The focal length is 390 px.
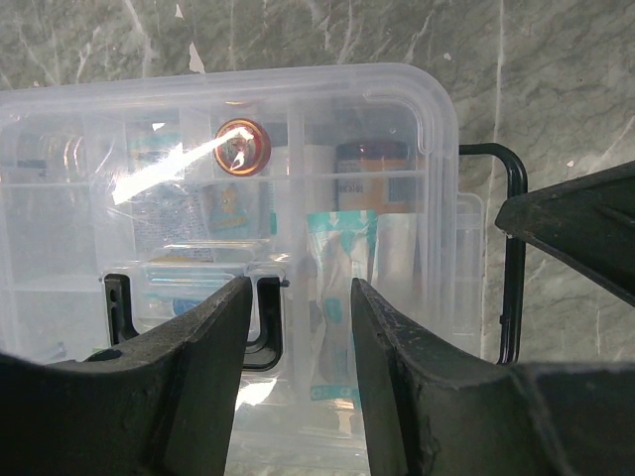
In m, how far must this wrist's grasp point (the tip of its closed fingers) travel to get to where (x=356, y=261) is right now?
0.019

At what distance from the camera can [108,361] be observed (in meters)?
0.070

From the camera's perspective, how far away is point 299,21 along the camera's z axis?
0.270 m

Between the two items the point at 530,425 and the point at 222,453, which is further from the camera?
the point at 222,453

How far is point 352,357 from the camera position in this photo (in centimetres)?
16.1

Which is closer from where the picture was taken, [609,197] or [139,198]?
[609,197]

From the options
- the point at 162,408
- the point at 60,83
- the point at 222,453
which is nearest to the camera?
the point at 162,408

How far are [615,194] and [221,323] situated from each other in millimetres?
130

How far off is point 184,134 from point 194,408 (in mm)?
112

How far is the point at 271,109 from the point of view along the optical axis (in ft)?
0.493

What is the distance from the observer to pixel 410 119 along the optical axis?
141 mm

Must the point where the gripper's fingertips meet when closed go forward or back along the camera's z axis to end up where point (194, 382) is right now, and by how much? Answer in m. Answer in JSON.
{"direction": "back", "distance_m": 0.066}

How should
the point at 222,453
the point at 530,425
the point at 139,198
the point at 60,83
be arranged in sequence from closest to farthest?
the point at 530,425 < the point at 222,453 < the point at 139,198 < the point at 60,83

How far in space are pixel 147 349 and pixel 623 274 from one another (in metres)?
0.145

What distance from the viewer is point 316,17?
267mm

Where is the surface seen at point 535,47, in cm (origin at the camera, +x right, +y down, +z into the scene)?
(14.2, -12.5, 24.9)

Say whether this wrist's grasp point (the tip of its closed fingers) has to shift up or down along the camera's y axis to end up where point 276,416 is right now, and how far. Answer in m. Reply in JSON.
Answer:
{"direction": "down", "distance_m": 0.056}

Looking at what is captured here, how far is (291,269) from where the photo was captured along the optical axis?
0.515 ft

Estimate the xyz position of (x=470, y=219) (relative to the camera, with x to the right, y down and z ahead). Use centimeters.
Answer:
(6.1, -0.8, 15.4)

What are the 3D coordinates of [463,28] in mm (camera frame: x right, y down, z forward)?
(97, -140, 254)

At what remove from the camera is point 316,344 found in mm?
161

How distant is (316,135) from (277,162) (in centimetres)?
1.8

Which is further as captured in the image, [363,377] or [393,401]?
[363,377]

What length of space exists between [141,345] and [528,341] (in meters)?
0.272

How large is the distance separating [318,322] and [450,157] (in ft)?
0.270

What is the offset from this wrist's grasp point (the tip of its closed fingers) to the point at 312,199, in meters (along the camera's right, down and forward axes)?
(-0.003, -0.035, 0.004)

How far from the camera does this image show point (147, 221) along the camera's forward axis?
0.536ft
